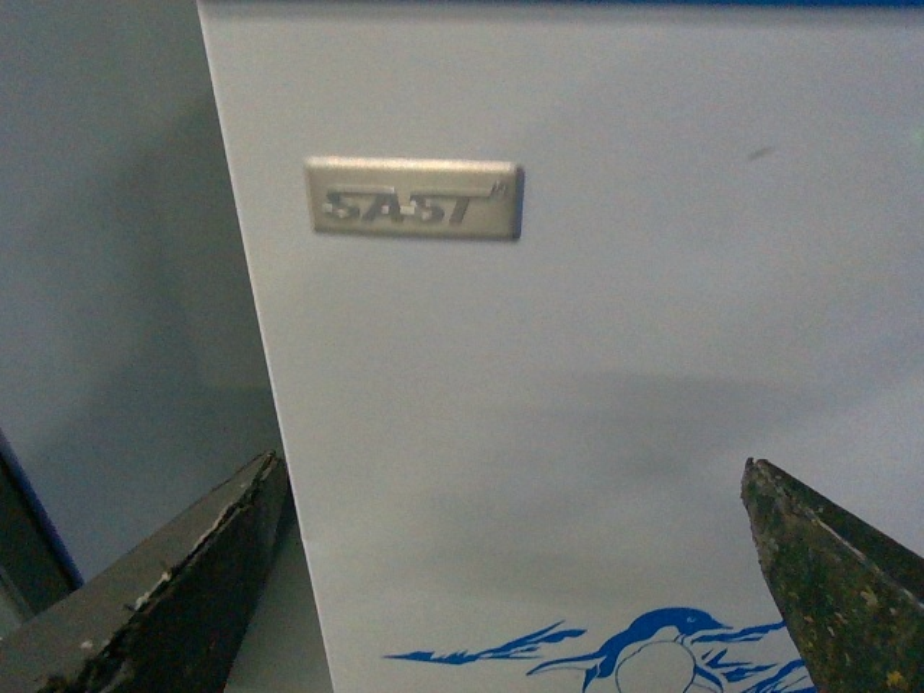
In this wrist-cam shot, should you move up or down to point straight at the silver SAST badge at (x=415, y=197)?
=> up
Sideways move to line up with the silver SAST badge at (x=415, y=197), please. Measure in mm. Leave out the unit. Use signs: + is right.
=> -23
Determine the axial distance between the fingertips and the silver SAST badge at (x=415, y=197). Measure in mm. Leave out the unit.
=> 108
